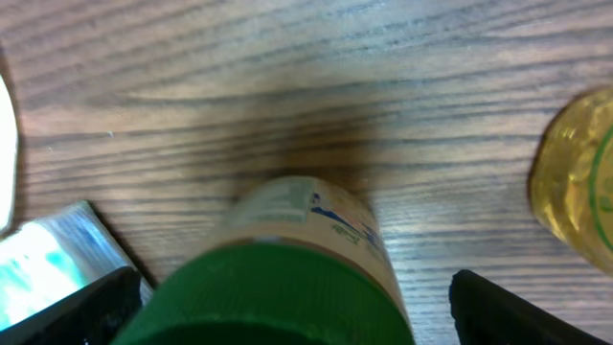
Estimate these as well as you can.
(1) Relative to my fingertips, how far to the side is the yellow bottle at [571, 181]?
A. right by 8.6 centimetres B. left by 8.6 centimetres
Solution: A. right by 8.6 centimetres
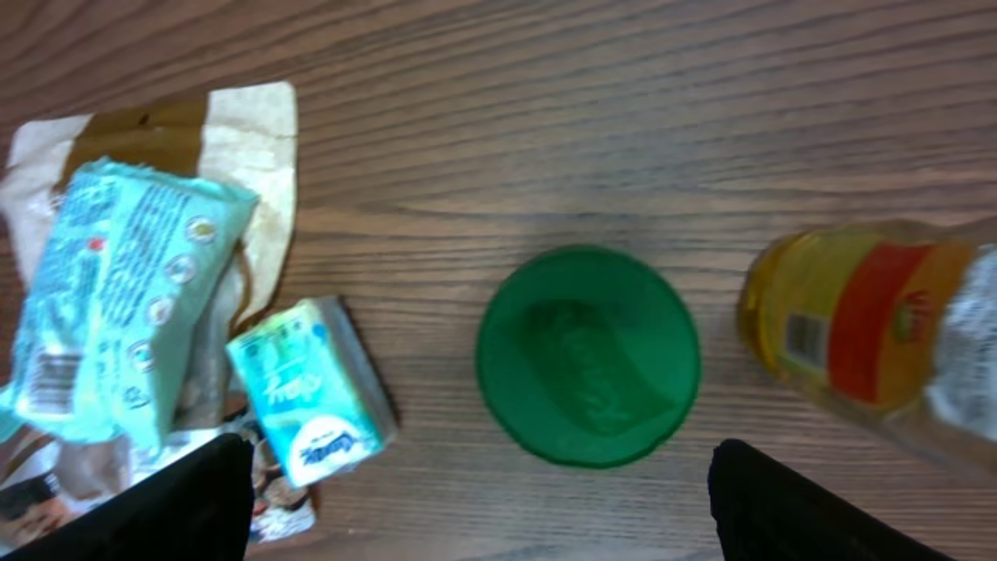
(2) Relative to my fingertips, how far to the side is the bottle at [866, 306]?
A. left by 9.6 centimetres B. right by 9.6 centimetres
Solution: B. right by 9.6 centimetres
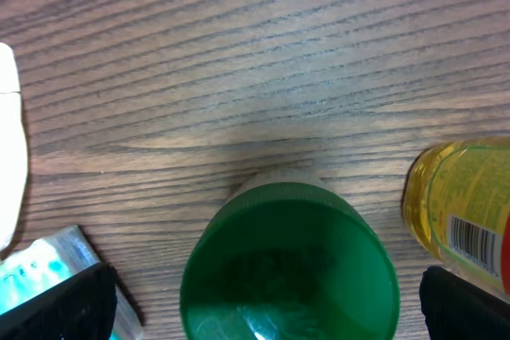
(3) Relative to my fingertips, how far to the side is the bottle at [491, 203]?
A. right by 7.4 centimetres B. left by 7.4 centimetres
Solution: A. right by 7.4 centimetres
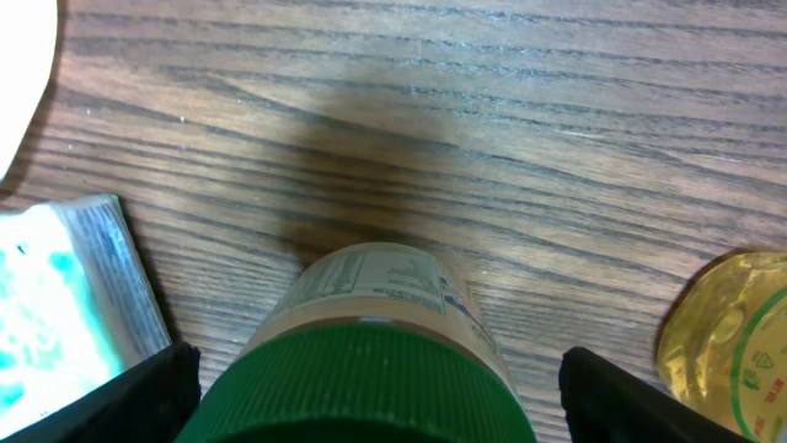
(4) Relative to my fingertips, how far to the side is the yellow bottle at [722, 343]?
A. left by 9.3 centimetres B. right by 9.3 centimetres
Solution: B. right by 9.3 centimetres
